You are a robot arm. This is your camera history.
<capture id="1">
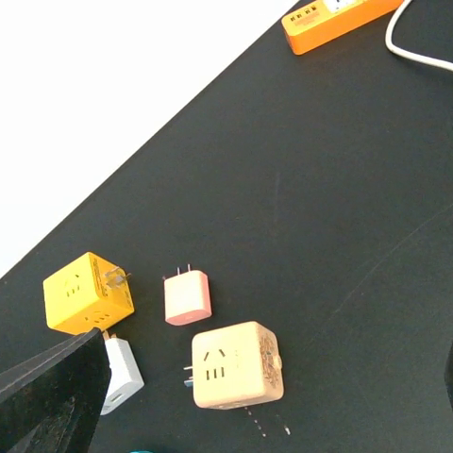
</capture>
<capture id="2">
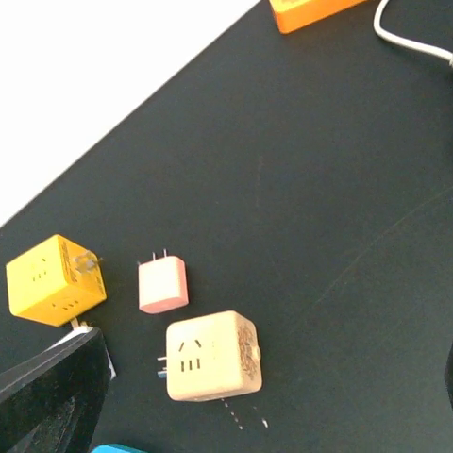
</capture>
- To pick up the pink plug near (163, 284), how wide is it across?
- about 4.6 centimetres
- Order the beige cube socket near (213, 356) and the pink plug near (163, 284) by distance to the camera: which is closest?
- the beige cube socket
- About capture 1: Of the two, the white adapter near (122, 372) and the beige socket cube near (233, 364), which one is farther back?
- the white adapter
